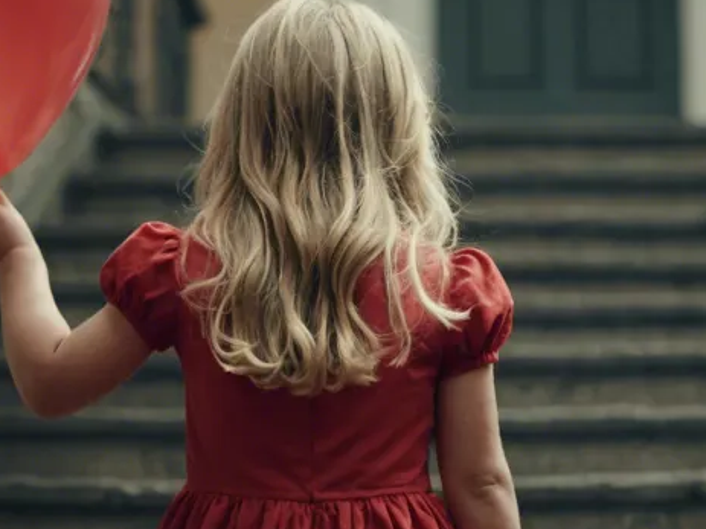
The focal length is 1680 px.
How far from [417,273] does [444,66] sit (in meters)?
5.93

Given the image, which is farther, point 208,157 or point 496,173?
point 496,173

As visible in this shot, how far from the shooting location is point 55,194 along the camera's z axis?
5.21 meters

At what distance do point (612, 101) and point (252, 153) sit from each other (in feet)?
19.6

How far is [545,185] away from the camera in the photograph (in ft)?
17.4

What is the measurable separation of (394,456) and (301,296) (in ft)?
0.65

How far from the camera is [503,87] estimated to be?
765 centimetres

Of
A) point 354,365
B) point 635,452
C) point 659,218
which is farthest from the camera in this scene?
point 659,218

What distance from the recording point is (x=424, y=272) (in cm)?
178

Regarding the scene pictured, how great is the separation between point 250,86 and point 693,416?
7.86 ft

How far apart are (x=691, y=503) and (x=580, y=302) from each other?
100 cm

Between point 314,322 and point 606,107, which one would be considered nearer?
point 314,322

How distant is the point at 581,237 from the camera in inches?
198

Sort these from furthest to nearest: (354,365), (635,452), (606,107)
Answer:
(606,107), (635,452), (354,365)

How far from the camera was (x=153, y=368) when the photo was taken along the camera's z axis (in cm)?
426

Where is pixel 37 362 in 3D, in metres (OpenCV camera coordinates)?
(-0.34, 0.10, 1.82)

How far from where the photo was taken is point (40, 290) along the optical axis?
187 cm

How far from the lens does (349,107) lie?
5.96 feet

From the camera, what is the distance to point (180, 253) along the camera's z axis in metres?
1.79

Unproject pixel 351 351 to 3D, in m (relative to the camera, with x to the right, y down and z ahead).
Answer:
(0.00, 0.09, 1.71)

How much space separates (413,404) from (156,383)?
99.8 inches

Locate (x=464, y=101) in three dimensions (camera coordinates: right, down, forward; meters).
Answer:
(0.51, -0.74, 7.62)

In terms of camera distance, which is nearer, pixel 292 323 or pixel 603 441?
pixel 292 323
